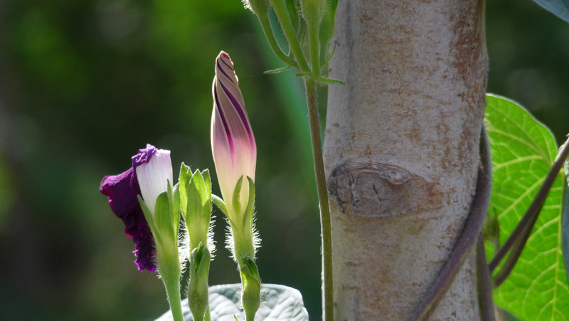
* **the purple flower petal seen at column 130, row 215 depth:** 204 millimeters
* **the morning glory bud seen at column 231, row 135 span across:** 10 millimeters
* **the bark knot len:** 27 millimeters
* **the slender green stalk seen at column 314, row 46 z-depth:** 185 millimeters
